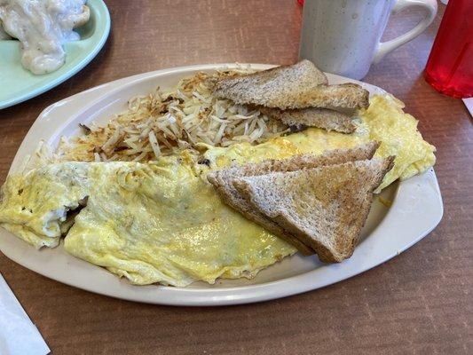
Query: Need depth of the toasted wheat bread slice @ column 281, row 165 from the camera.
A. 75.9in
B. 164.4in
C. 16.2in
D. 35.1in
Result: C
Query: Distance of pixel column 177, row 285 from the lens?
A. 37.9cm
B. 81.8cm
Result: A
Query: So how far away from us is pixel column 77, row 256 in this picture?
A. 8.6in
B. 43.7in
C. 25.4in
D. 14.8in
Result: D
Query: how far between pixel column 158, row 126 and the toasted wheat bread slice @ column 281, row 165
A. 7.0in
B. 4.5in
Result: B
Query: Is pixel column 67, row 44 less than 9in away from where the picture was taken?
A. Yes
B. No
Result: B
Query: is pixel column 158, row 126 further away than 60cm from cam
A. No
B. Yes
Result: A
